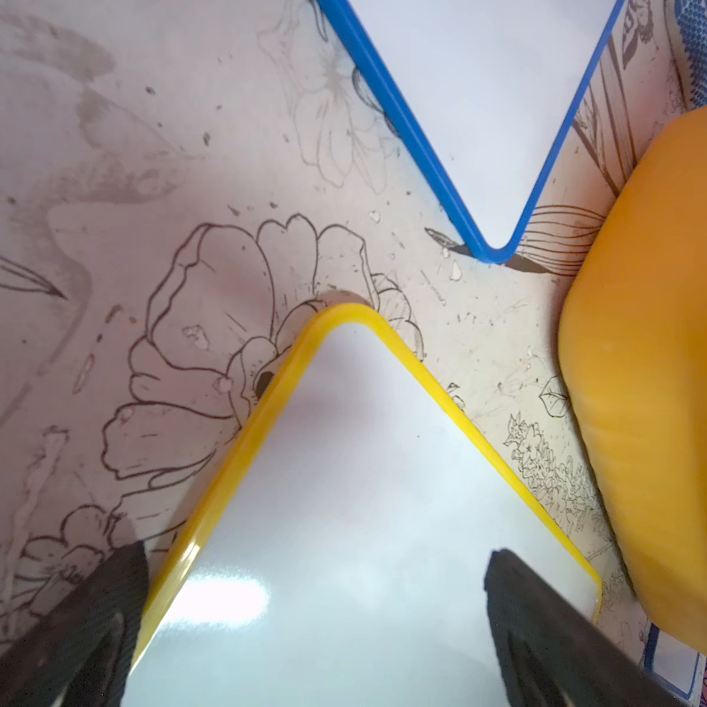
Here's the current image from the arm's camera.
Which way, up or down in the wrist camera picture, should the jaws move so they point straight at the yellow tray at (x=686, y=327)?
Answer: up
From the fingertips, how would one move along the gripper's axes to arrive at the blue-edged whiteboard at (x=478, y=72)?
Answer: right by 2.4 inches, up by 4.2 inches and forward by 4.5 inches
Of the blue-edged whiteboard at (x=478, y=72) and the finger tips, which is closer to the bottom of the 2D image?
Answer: the finger tips
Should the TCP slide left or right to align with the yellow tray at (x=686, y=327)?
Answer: right
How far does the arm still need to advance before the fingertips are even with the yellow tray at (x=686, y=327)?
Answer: approximately 3.0 inches
